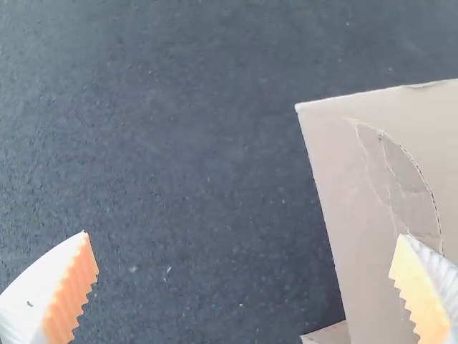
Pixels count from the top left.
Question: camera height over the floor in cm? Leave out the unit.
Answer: 27.8

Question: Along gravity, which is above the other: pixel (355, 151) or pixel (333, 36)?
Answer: pixel (355, 151)

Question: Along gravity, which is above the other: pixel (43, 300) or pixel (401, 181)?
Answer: pixel (43, 300)

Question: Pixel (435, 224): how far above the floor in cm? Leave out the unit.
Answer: 10.0

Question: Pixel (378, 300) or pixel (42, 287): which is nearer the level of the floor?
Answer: pixel (378, 300)

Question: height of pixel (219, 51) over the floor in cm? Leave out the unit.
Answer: 0.0

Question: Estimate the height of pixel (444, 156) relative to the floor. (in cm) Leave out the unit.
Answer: 10.3

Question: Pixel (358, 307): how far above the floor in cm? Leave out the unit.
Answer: 9.4

